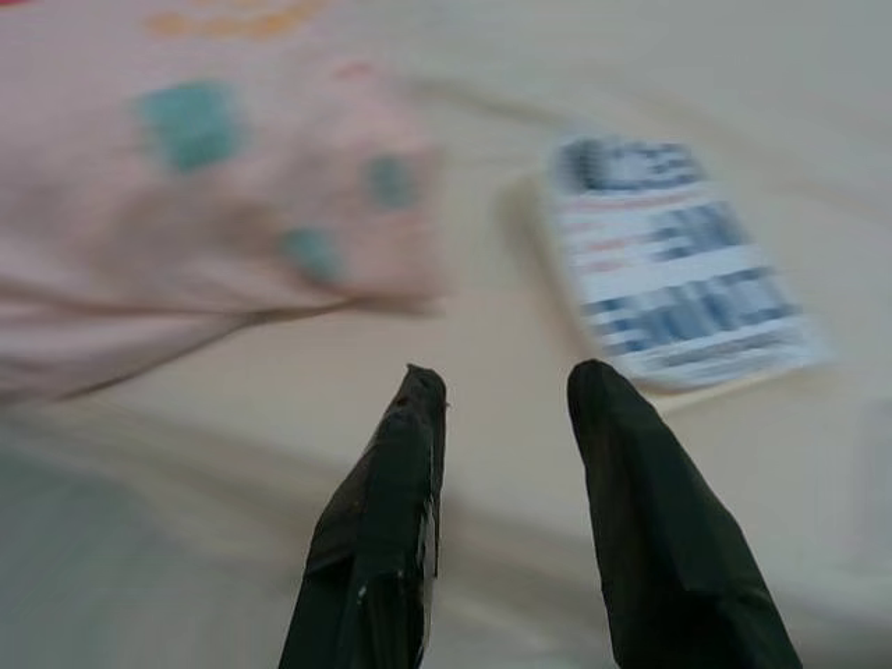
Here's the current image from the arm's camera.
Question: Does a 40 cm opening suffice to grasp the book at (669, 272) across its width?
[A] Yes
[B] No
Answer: A

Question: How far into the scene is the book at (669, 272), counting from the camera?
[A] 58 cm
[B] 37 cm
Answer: B

